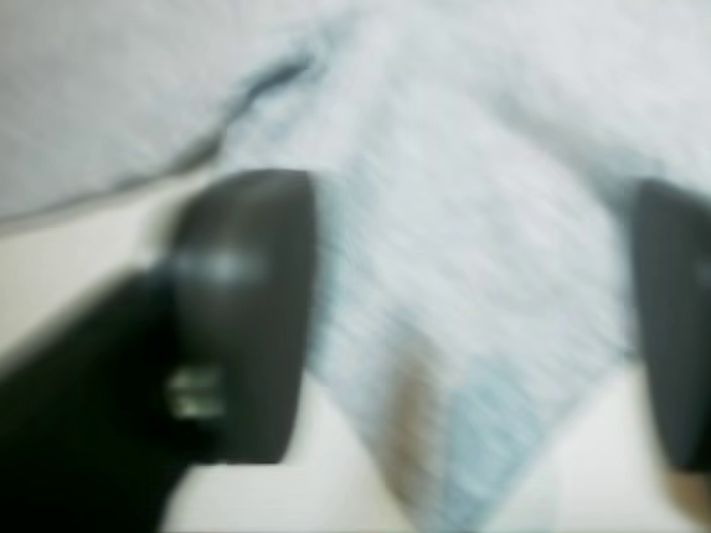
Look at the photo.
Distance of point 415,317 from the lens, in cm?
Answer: Approximately 17.4 cm.
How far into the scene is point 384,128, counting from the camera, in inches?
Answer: That's 7.4 in.
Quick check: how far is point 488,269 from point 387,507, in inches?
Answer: ~2.7 in
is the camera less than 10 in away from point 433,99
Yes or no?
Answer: Yes
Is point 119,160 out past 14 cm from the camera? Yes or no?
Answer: Yes
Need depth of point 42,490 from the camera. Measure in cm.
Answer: Around 7.1 cm.
